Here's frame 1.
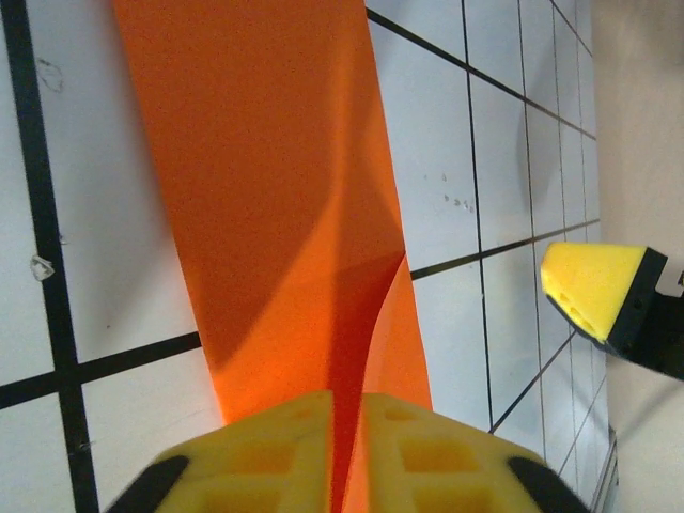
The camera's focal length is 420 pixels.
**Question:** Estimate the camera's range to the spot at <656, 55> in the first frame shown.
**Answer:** 20.6 inches.

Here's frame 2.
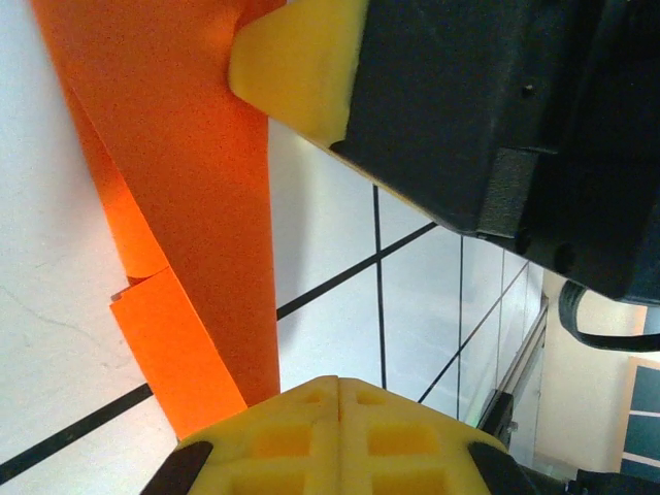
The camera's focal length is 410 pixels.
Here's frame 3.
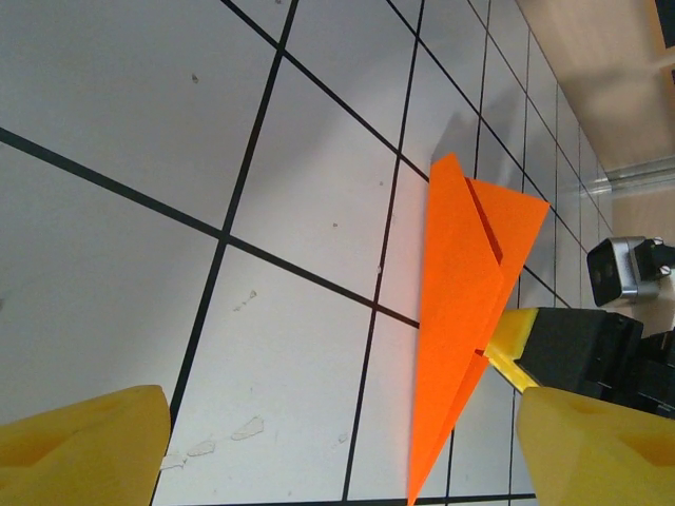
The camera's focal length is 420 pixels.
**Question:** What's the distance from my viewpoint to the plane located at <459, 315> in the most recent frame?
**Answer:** 9.6 inches.

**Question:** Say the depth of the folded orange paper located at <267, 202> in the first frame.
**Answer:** 4.5 inches.

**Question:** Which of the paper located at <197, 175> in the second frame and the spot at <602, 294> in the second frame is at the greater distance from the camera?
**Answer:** The paper located at <197, 175> in the second frame.

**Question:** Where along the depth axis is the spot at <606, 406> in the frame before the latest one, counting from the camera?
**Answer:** 22.2 inches.

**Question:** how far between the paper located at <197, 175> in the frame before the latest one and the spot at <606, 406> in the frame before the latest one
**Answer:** 26.4 inches.

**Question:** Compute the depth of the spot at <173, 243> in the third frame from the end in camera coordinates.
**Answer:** 3.7 inches.

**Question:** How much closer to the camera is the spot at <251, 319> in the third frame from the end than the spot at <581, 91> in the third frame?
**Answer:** 19.5 inches.

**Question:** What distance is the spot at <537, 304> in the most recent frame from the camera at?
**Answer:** 16.4 inches.

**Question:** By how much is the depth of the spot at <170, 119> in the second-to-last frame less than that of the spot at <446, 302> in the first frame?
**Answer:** 4.2 inches.

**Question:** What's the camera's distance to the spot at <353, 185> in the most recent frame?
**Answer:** 9.1 inches.

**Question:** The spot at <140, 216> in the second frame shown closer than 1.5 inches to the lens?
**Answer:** Nope.

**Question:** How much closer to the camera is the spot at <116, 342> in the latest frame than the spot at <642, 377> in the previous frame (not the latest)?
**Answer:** 15.4 inches.

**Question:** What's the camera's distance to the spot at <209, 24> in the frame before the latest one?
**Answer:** 3.7 inches.

